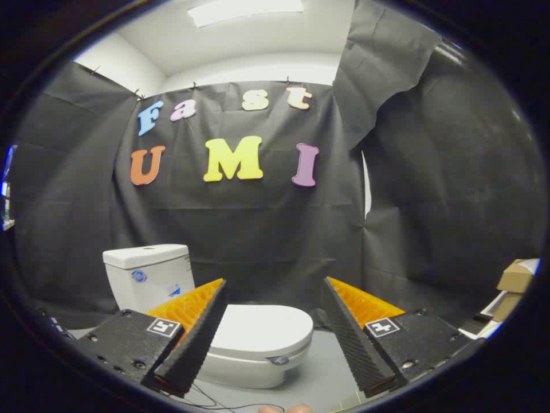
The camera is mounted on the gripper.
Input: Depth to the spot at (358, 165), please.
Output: Looks like 0.98 m.
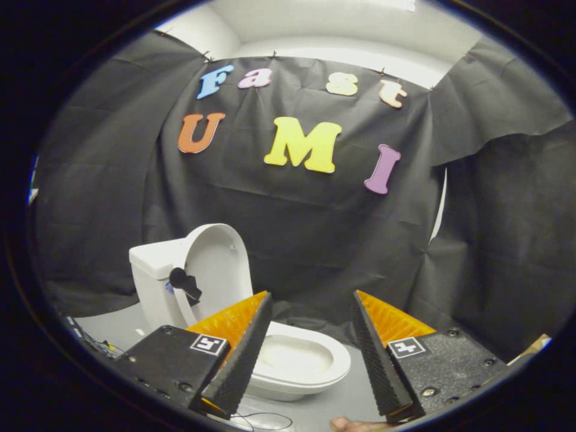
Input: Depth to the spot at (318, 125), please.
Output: Looks like 0.95 m.
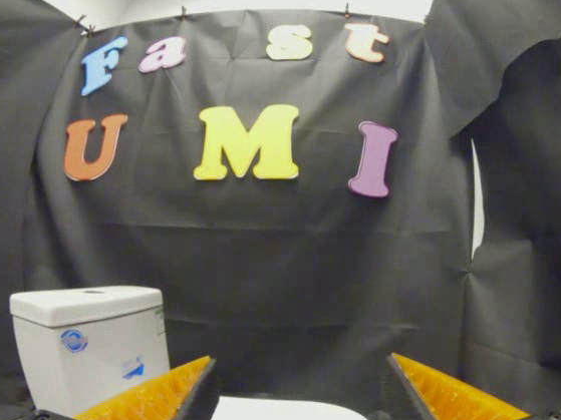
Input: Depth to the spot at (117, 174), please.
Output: Looks like 1.18 m.
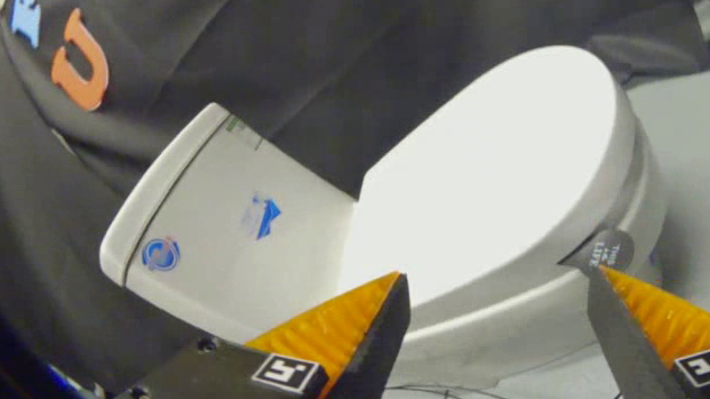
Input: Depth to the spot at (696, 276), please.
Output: Looks like 0.40 m.
